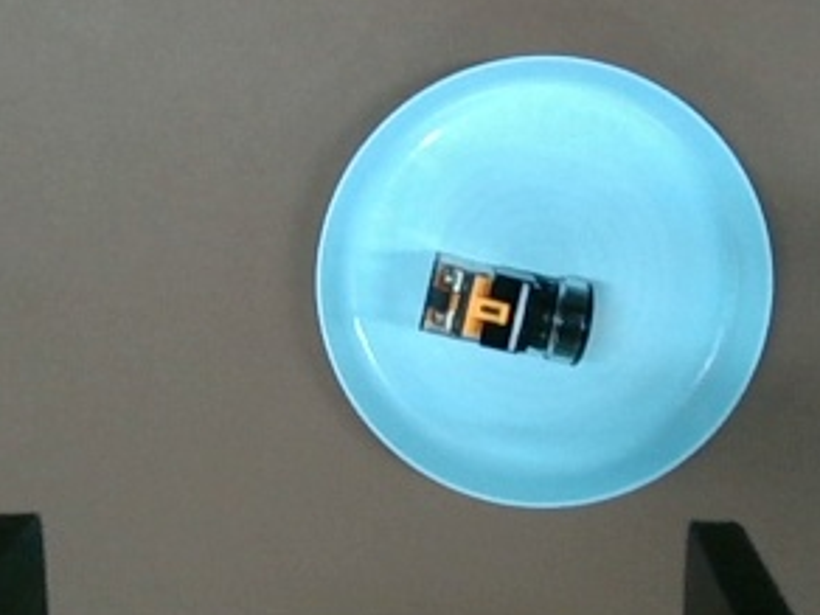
> Grasp planning: width of the blue plate (m)?
The blue plate: about 0.187 metres.
> How far into the scene is the blue plate, counting from the camera (m)?
Roughly 0.457 metres.
